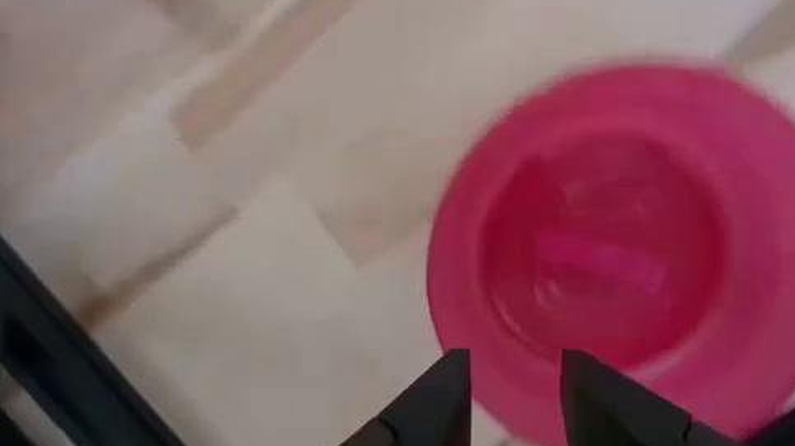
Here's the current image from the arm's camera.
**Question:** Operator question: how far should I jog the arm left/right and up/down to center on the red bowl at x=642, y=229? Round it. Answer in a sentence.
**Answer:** The planar move that aligns the end effector with the red bowl is 6 cm right and 1 cm up.

